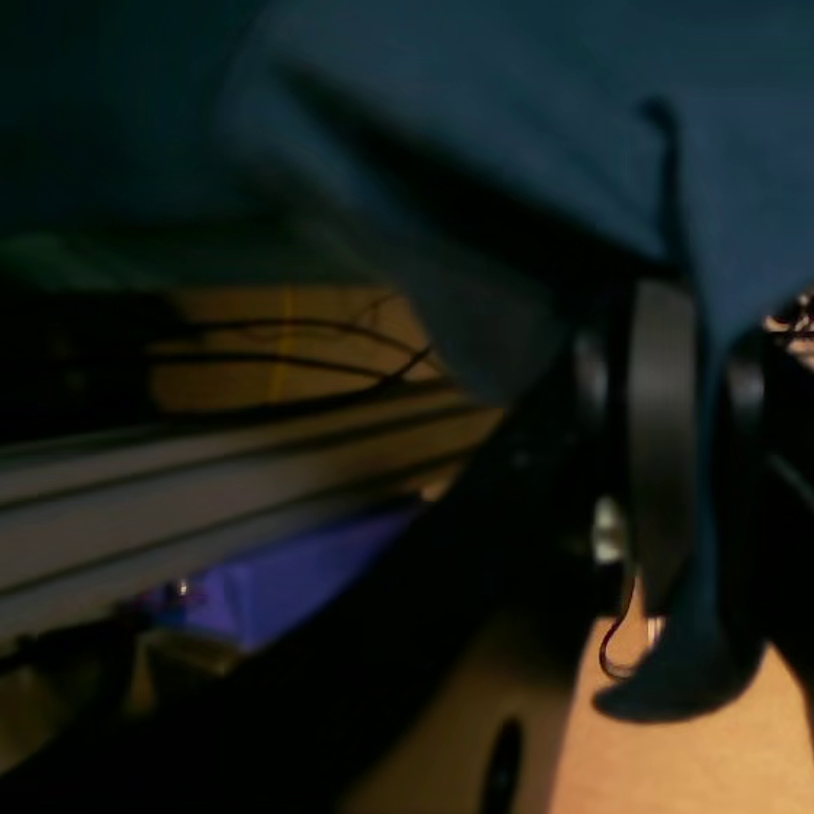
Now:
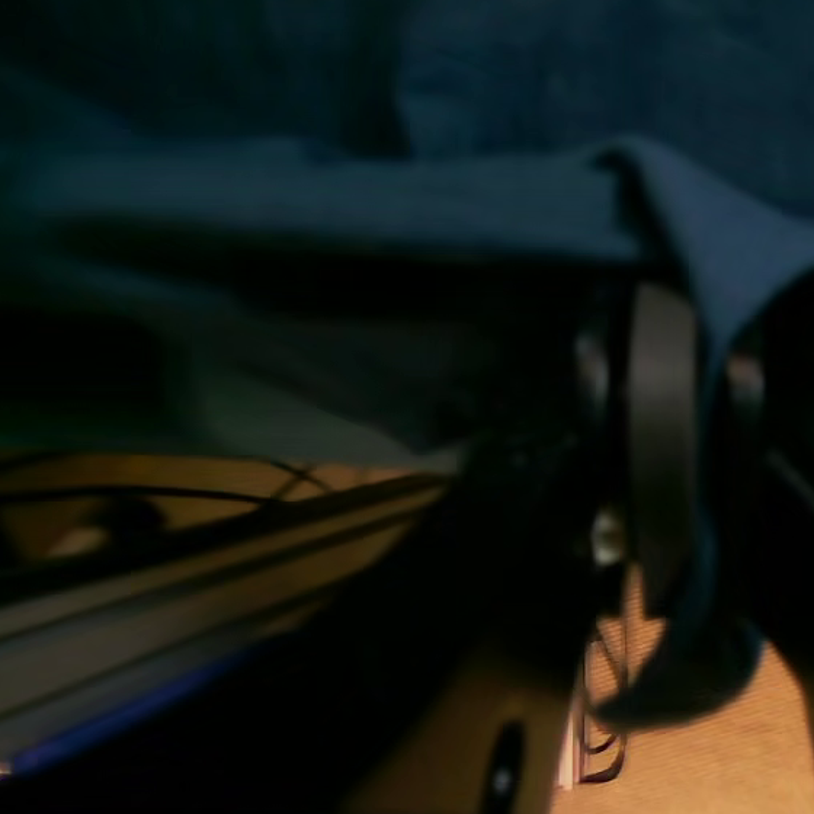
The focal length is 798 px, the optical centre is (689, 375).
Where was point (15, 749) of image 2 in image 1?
[188, 570]
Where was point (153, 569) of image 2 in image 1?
[288, 424]
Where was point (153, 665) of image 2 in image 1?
[293, 512]
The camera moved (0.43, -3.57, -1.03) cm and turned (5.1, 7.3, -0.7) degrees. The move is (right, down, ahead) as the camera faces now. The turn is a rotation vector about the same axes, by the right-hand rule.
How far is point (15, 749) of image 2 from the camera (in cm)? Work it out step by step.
Same point in image 1: (188, 570)
Lens distortion: too large to triangulate
Depth ≈ 29.9 cm
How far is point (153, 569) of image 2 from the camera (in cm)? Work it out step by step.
Same point in image 1: (288, 424)
Lens distortion: small
Without the rotation = (288, 424) rotated by (-5.1, -7.3, 0.7) degrees = (145, 497)
Shift in y = 497 − 569 = -72 px
Pixels from centre = 497 − 375 = 122 px
Depth = (focal length × move down − pixels from centre × move ahead) / shift = (798 × (-3.57) − 122 × (-1.03)) / (-72) = (-2848.86 − (-125.66)) / (-72) = -2723.2 / (-72) = 37.8 cm
